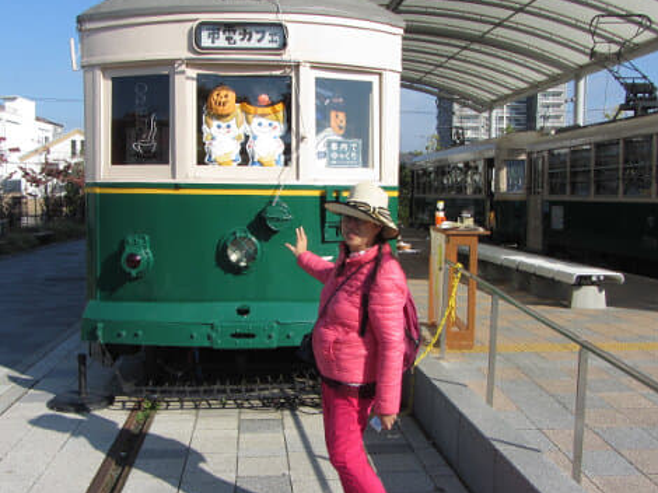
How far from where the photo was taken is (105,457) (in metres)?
4.92

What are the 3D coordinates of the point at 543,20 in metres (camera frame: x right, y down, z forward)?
(4.19, -4.41, 15.40)

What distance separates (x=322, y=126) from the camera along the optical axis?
599cm

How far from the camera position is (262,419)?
19.1 feet

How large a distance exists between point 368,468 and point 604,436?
194 cm

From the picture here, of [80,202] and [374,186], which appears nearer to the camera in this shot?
[374,186]

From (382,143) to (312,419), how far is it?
223 cm

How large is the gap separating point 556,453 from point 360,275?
1.89m

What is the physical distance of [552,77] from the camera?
729 inches

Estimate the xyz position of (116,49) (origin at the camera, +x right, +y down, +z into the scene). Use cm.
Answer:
(-161, -150, 583)

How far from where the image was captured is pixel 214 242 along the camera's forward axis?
5.77m

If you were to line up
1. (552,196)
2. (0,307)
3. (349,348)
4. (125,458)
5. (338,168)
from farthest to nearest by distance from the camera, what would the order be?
1. (552,196)
2. (0,307)
3. (338,168)
4. (125,458)
5. (349,348)

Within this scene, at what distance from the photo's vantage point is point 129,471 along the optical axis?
185 inches

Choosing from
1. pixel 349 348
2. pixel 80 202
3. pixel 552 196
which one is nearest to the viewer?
pixel 349 348

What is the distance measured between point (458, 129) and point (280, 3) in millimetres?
22304

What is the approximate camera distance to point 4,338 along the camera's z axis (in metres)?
8.84

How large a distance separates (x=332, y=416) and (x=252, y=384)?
2750 millimetres

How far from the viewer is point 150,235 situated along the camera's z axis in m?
5.78

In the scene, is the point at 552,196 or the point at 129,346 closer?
the point at 129,346

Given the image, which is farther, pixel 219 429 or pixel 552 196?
pixel 552 196

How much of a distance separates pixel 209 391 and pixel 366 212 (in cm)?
322

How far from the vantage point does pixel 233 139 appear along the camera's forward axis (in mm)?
5878

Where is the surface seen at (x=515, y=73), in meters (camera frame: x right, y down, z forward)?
(4.58, -4.24, 19.27)
